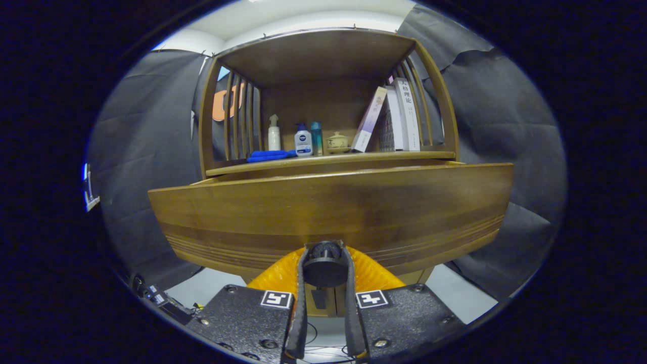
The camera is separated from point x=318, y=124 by 550 mm.
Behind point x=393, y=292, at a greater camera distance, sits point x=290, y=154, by 449 mm.
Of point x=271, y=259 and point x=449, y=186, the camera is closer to point x=449, y=186.
